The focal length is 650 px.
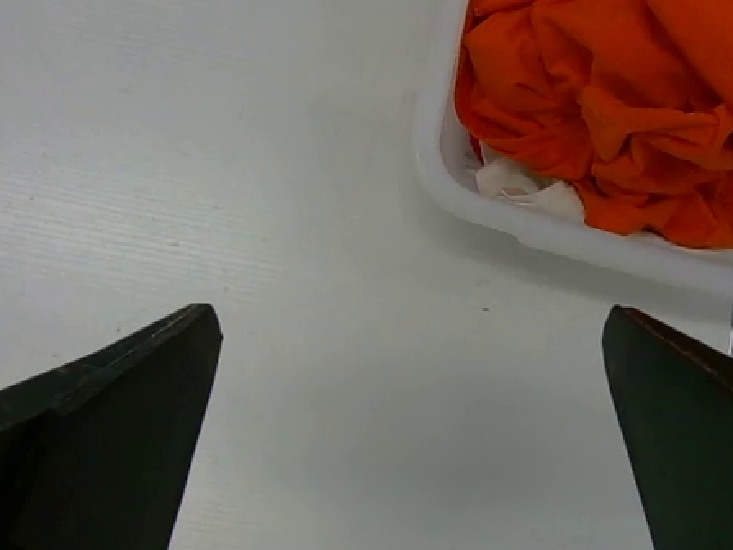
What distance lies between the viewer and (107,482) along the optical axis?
10.2 cm

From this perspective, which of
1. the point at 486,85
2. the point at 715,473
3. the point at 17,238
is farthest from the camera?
the point at 17,238

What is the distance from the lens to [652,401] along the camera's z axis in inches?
4.58

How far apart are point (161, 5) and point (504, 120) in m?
0.220

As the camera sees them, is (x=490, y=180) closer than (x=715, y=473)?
No

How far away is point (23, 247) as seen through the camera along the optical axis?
37.4 cm

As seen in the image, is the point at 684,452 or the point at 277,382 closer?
the point at 684,452

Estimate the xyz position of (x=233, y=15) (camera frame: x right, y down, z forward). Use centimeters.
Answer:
(-8.2, -16.1, 39.3)

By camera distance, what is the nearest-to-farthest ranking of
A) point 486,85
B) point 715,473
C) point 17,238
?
point 715,473, point 486,85, point 17,238

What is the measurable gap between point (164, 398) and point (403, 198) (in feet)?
0.966

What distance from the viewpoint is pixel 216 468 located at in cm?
38.2

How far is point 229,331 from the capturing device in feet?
1.265

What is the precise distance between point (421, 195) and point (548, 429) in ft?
0.548

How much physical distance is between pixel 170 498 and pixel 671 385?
93 millimetres

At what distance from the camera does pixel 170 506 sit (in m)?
0.126

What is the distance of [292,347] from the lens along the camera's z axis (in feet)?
1.278

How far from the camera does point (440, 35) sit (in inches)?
12.08

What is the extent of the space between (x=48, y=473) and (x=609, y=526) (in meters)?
0.397

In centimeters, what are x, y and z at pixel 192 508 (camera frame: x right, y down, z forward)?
(-9.8, 13.1, 37.9)

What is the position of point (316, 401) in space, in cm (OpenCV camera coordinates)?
(-2.9, 7.4, 39.0)

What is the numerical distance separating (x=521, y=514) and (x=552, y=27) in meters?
0.285

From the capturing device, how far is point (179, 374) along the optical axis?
12.8cm
